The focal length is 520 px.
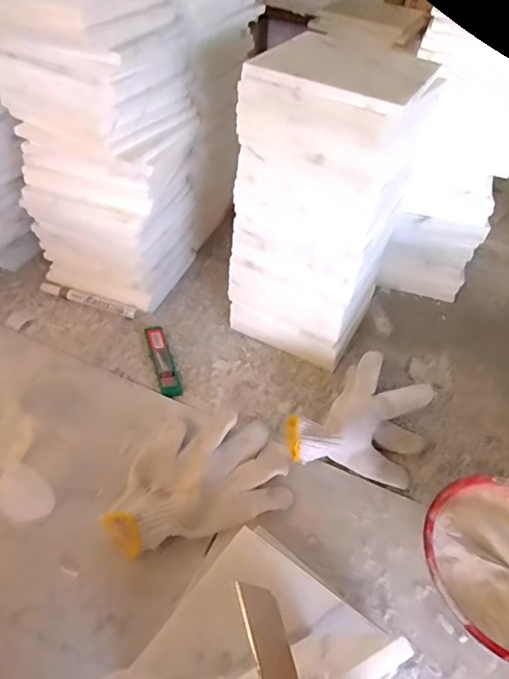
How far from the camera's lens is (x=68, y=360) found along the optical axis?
2.123ft

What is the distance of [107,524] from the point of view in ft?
1.55

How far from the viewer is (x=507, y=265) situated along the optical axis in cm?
87.6

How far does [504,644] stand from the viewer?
413 mm

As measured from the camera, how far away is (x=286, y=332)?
667 mm

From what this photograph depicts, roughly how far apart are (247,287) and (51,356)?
0.26 metres

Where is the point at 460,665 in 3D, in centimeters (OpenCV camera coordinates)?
(17.3, 27.3, 43.3)

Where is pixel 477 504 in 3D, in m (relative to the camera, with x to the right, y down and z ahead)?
(0.215, 0.159, 0.497)

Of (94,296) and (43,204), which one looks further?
(94,296)

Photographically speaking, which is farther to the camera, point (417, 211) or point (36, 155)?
point (417, 211)

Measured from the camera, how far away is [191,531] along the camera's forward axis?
1.576 ft

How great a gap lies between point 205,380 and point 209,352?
0.05m

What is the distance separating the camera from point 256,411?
616 mm

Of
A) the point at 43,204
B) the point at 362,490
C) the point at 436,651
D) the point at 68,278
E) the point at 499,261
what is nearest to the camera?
the point at 436,651

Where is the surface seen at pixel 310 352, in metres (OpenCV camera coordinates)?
(0.072, 0.017, 0.662)

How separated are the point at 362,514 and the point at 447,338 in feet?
1.08

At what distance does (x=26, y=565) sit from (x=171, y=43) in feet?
1.85

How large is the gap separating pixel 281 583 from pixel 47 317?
47.1cm

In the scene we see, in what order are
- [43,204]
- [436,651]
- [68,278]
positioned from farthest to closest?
1. [68,278]
2. [43,204]
3. [436,651]

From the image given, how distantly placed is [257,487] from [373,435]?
0.14 metres

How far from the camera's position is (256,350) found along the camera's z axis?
68.6cm

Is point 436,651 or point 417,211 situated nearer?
point 436,651

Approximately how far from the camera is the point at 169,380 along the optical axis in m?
0.62
